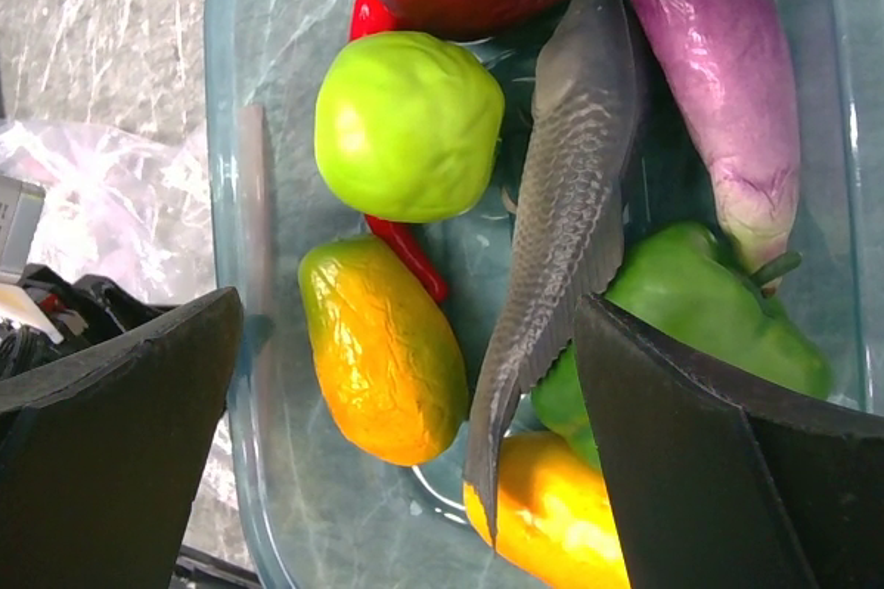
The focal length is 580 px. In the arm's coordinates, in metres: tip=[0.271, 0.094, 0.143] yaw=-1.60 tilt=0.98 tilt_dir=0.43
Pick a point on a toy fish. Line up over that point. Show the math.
Toy fish: pixel (591, 95)
Spot straight below the gripper: (524, 276)
Gap right in the image: about 0.023 m
Gap up in the image: about 0.064 m
Image right, in the arm's axes = (cos(yaw), sin(yaw)) = (cos(-1.60), sin(-1.60)) = (-0.029, -1.000)
Image up, in the arm's axes = (-sin(yaw), cos(yaw)) = (1.000, -0.029)
Move = gap right * image right + gap up * image up = 0.023 * (-0.029, -1.000) + 0.064 * (1.000, -0.029) = (0.063, -0.025) m
Target = tip + move = (0.271, 0.094) + (0.063, -0.025) = (0.334, 0.069) m
Length of the move = sqrt(0.063^2 + (-0.025)^2) = 0.068 m
Lined up before the move (within 0.02 m)? 0.068 >= 0.02, so no
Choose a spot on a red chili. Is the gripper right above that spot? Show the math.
Red chili: pixel (397, 235)
Spot straight below the gripper: (524, 276)
Gap right in the image: about -0.082 m
Gap up in the image: about 0.012 m
Image right, in the arm's axes = (cos(yaw), sin(yaw)) = (cos(-1.60), sin(-1.60)) = (-0.029, -1.000)
Image up, in the arm's axes = (-sin(yaw), cos(yaw)) = (1.000, -0.029)
Move = gap right * image right + gap up * image up = -0.082 * (-0.029, -1.000) + 0.012 * (1.000, -0.029) = (0.014, 0.082) m
Target = tip + move = (0.271, 0.094) + (0.014, 0.082) = (0.285, 0.176) m
Length of the move = sqrt(0.014^2 + 0.082^2) = 0.083 m
Lined up (within 0.02 m)? 0.083 >= 0.02, so no
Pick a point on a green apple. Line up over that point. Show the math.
Green apple: pixel (409, 108)
Spot straight below the gripper: (524, 276)
Gap right in the image: about -0.034 m
Gap up in the image: about 0.060 m
Image right, in the arm's axes = (cos(yaw), sin(yaw)) = (cos(-1.60), sin(-1.60)) = (-0.029, -1.000)
Image up, in the arm's axes = (-sin(yaw), cos(yaw)) = (1.000, -0.029)
Move = gap right * image right + gap up * image up = -0.034 * (-0.029, -1.000) + 0.060 * (1.000, -0.029) = (0.061, 0.032) m
Target = tip + move = (0.271, 0.094) + (0.061, 0.032) = (0.332, 0.126) m
Length of the move = sqrt(0.061^2 + 0.032^2) = 0.069 m
Lined up before the move (within 0.02 m)? 0.069 >= 0.02, so no
